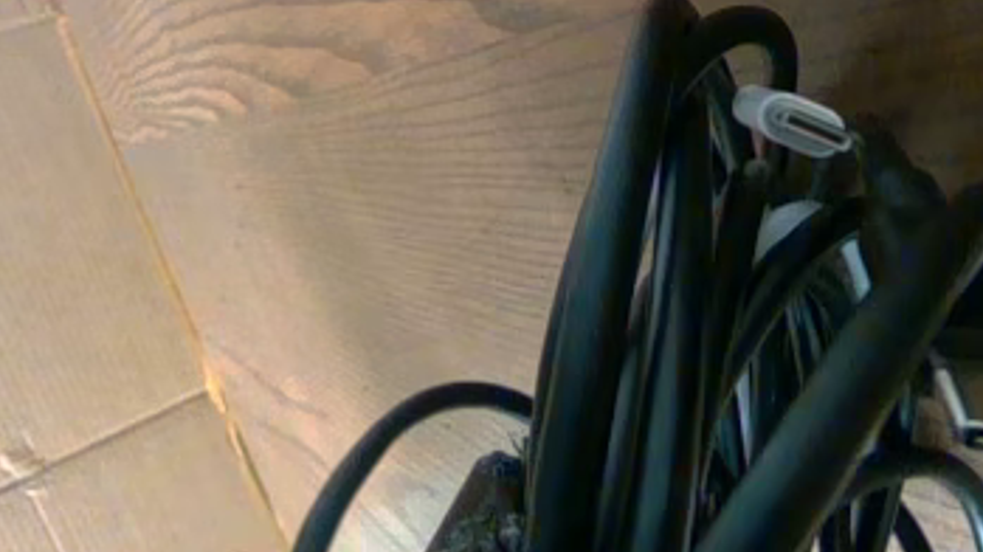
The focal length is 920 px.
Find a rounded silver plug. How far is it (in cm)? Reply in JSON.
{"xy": [798, 130], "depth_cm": 11.5}
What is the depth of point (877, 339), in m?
0.071
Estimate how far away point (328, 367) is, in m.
0.483
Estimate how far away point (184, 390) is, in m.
0.873
